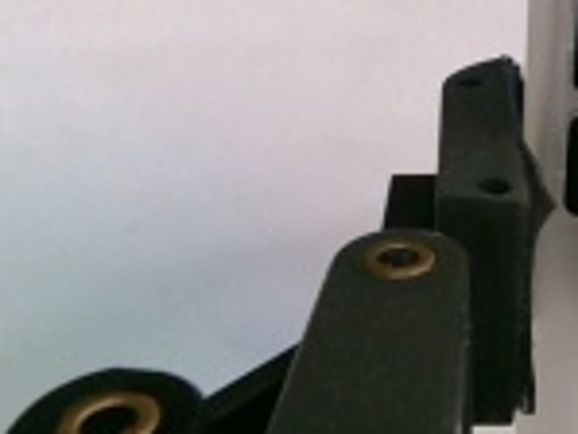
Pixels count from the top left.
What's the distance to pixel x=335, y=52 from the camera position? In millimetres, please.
roughly 307 millimetres

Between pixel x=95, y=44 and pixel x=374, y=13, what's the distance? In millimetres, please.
roughly 118 millimetres

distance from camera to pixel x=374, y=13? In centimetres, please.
roughly 33.2 centimetres

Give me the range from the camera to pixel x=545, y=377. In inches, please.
roughly 3.8 inches

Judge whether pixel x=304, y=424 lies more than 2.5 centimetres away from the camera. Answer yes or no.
yes

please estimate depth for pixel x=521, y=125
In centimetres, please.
roughly 9.3 centimetres

